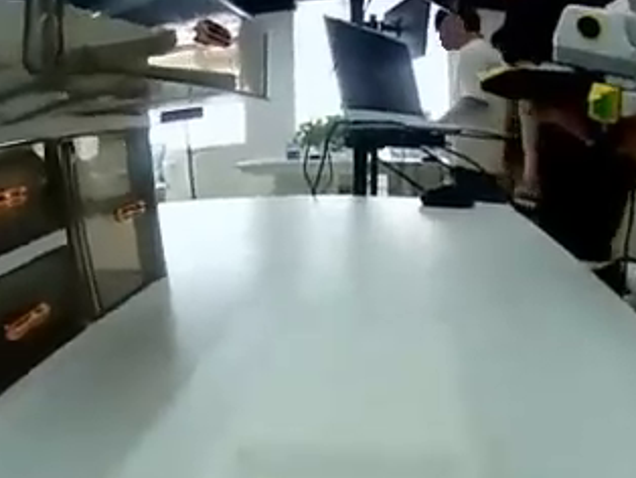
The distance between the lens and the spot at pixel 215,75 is 0.21 m.
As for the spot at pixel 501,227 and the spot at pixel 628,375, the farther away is the spot at pixel 501,227.
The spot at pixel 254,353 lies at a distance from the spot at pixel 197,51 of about 0.16 m.
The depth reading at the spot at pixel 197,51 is 0.19 m.
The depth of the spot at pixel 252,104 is 4.78 m.
